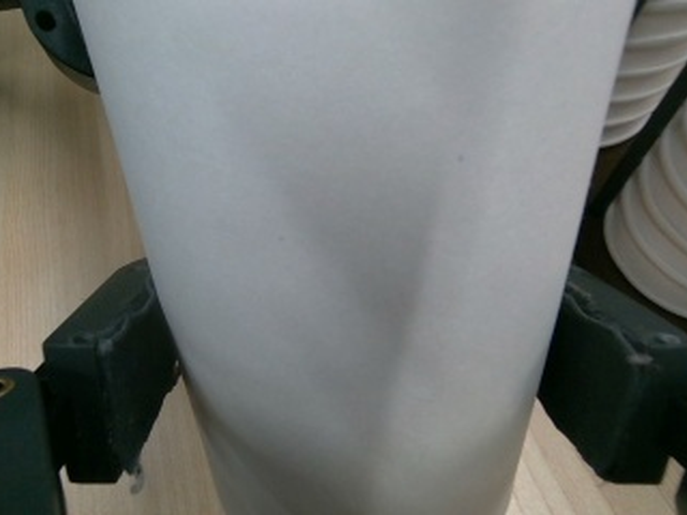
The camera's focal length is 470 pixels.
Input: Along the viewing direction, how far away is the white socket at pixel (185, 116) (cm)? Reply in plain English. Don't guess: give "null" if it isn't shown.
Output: null
Input: depth check: the spot at (5, 69) vs the spot at (411, 395), which is farther
Reply in plain English.
Output: Depth comparison of the spot at (5, 69) and the spot at (411, 395): the farther is the spot at (5, 69).
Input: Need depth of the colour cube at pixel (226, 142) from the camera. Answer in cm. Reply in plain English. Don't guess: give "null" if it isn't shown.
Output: null
Input: What distance is there between the spot at (366, 290) and the cup at pixel (357, 215) (cm)? Reply in plain English. Don't guess: give "null" if it isn't shown.
Output: A straight line from the spot at (366, 290) to the cup at pixel (357, 215) would be 1.0 centimetres long.
Input: In this picture, how far from the camera is the spot at (179, 295) (cm)? Reply in plain English.
Output: The spot at (179, 295) has a depth from the camera of 6.5 centimetres.
